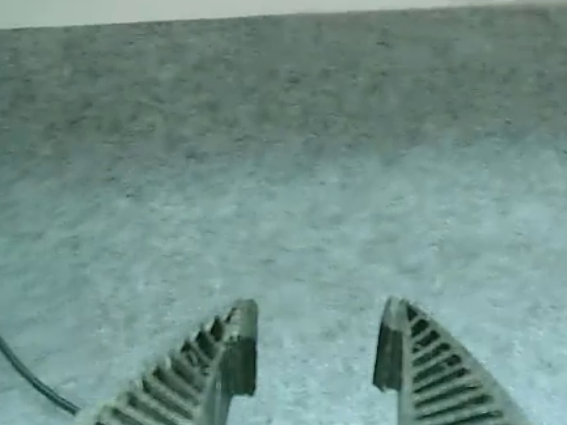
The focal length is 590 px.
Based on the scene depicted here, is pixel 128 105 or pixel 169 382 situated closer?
pixel 169 382

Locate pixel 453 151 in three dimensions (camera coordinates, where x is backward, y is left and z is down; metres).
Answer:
(-0.351, -0.102, -0.037)

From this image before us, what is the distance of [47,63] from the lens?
1.180 feet

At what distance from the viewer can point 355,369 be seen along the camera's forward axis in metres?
0.30

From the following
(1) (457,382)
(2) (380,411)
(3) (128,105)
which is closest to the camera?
(1) (457,382)

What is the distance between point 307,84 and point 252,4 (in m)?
0.07

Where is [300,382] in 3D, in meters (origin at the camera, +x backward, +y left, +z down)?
(-0.293, -0.008, 0.084)

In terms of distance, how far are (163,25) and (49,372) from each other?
218 mm

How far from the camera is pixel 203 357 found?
107mm

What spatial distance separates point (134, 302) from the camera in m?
0.30

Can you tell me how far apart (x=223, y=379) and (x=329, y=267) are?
0.692ft

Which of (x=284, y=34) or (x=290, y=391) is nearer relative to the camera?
(x=290, y=391)

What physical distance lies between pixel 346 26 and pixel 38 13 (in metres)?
0.19

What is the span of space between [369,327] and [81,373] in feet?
0.47

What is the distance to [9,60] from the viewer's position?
35.9cm

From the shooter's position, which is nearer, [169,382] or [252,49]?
[169,382]

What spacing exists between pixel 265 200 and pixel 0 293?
0.14 m

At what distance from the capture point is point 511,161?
351mm

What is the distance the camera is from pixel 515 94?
0.38 metres

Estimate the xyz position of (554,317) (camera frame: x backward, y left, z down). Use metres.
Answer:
(-0.313, -0.145, 0.056)

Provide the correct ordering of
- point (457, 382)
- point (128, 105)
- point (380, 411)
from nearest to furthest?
point (457, 382) → point (380, 411) → point (128, 105)

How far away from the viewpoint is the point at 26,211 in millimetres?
319

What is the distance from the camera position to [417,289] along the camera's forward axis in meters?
0.32
